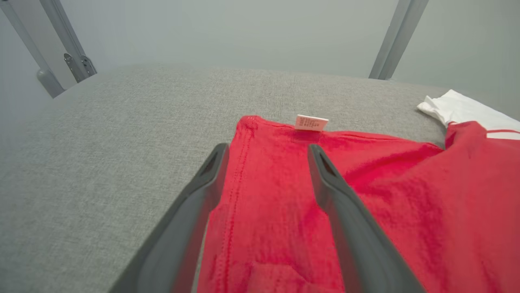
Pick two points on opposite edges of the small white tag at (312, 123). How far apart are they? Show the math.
Actual size ~ 2.9 cm
Endpoints: (295, 121), (325, 126)
Size in pixels = sqrt((325 - 295)**2 + (126 - 121)**2) = 30 px
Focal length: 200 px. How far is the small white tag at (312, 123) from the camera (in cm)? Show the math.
Distance from the camera = focal length * actual size / size in pixels = 200 * 2.9 / 30 = 19.3 cm
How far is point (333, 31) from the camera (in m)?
0.543
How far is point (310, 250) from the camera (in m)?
0.123
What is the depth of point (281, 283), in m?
0.107
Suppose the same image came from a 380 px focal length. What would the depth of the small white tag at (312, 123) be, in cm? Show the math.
Distance from the camera = focal length * actual size / size in pixels = 380 * 2.9 / 30 = 36.7 cm
